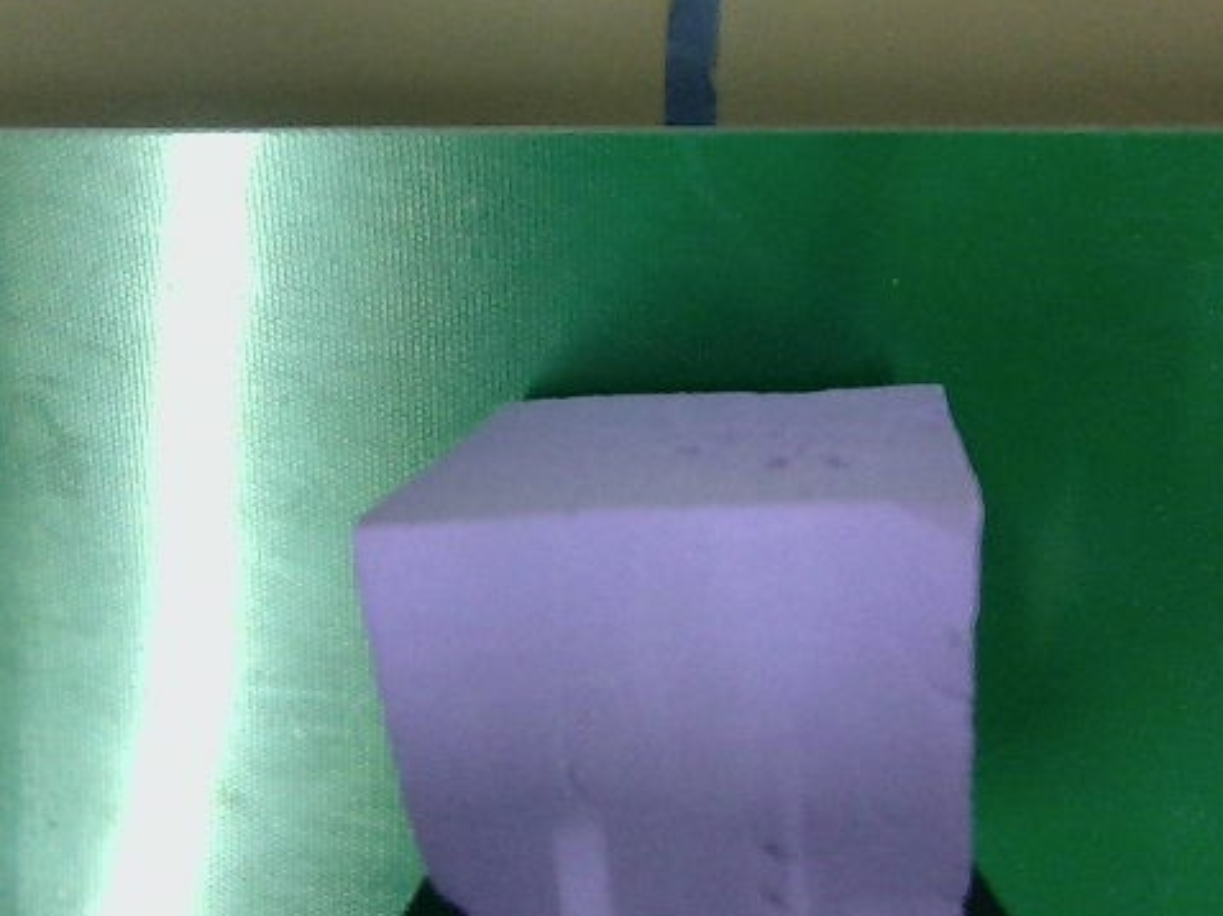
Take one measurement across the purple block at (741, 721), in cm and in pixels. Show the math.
Actual size ≈ 5.7 cm
Opposite edges: (387, 721), (970, 721)
Size in pixels = 970 - 387 = 583 px
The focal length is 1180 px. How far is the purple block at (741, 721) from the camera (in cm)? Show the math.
Depth = focal length · actual size / size in pixels = 1180 · 5.7 / 583 = 11.5 cm
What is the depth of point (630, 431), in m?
0.144
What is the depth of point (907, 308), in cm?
16.3
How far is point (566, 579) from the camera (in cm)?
11.2
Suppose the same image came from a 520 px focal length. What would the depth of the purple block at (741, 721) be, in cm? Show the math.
Depth = focal length · actual size / size in pixels = 520 · 5.7 / 583 = 5.1 cm
